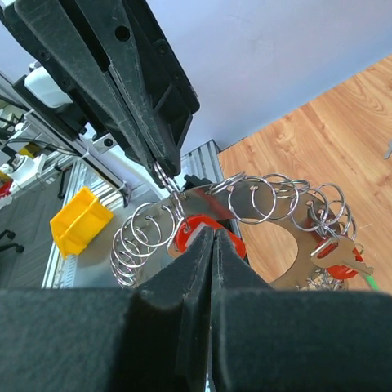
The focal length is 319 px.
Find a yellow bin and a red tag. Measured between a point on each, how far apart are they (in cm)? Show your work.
Yellow bin: pixel (71, 220), depth ≈ 91.3 cm
Red tag: pixel (186, 232), depth ≈ 16.0 cm
Offset across the image ≈ 43.5 cm
Depth offset = 91.3 − 16.0 = 75.3 cm
Distance = √(offset across the image² + depth offset²) = √(43.5² + 75.3²) = 87.0 cm
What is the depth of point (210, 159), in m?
0.847
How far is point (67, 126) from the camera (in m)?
0.527
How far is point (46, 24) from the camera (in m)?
0.161
